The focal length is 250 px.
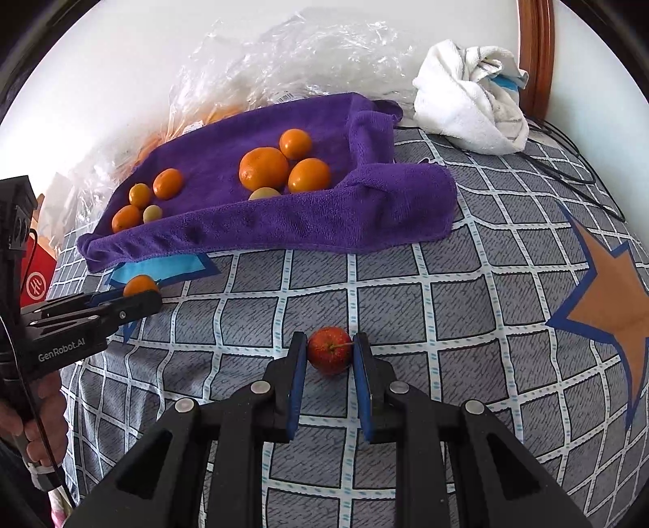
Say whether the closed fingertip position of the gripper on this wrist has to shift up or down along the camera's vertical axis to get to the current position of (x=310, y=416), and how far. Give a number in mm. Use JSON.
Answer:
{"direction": "down", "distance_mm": 35}

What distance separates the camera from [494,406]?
3.60 inches

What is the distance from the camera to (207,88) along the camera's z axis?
30.4 cm

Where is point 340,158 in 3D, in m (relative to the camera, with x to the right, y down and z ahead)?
(0.010, -0.111, 0.217)

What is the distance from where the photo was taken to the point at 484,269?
0.428 feet

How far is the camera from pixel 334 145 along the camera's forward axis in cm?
23.3

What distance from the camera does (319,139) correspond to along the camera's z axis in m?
0.247

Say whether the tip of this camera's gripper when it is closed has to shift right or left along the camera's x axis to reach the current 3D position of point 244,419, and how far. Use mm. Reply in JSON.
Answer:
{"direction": "left", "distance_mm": 25}

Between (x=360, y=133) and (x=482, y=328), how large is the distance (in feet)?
0.561

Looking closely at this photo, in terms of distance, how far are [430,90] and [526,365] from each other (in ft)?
0.872

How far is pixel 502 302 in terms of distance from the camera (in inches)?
4.62

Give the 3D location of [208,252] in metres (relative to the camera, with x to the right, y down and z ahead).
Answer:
(-0.099, -0.020, 0.188)

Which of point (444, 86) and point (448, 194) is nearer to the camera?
point (448, 194)

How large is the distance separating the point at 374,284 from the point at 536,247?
0.125 metres

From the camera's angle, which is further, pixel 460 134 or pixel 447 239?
pixel 460 134

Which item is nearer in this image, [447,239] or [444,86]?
[447,239]

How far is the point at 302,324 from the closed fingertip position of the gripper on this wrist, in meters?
0.022

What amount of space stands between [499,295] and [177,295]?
0.737 ft

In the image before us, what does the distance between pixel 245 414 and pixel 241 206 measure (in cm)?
13.3

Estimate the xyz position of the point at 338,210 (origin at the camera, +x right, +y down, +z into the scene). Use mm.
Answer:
(5, -39, 145)

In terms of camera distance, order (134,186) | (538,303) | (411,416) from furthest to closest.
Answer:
1. (134,186)
2. (538,303)
3. (411,416)

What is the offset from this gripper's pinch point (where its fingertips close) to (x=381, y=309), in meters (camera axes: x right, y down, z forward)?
(0.028, -0.019, 0.006)

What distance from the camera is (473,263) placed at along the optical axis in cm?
13.5

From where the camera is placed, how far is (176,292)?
0.173m

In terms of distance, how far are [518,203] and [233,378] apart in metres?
0.243

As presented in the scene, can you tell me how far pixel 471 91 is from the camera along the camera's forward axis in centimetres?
15.7

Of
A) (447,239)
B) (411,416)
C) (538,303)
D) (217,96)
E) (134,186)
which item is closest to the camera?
(411,416)
